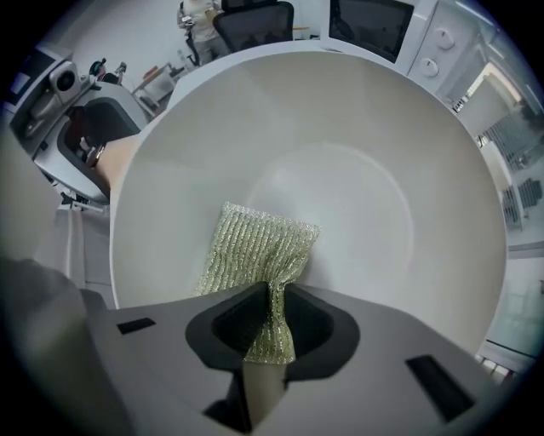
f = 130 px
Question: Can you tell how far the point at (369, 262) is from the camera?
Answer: 10 cm

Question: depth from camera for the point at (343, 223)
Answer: 12 cm

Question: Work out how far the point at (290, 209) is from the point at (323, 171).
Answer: 6 cm

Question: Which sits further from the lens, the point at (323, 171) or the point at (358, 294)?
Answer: The point at (323, 171)

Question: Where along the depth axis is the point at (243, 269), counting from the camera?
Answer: 11 cm

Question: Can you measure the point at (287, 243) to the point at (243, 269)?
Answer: 5 cm

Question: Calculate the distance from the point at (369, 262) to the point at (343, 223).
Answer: 5 cm

